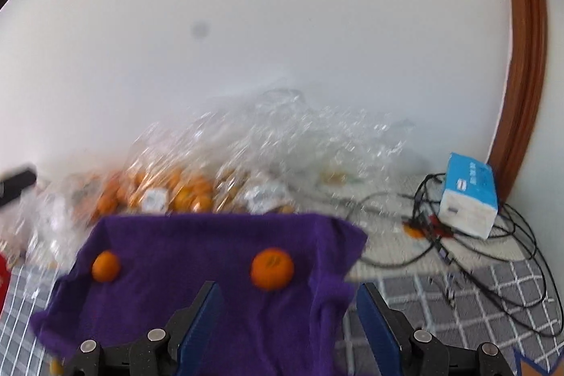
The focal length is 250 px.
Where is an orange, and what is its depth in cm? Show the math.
Position in the image: (273, 267)
Endpoints: (251, 269), (294, 269)
Size in pixels = 294 - 251 = 43 px
True size ≈ 4.2 cm
Distance = focal length · true size / size in pixels = 250 · 4.2 / 43 = 24.4 cm
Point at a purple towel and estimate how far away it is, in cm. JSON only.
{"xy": [268, 363], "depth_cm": 19.4}
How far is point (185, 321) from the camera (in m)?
0.078
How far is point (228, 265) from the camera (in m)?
0.279
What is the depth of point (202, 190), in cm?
35.5
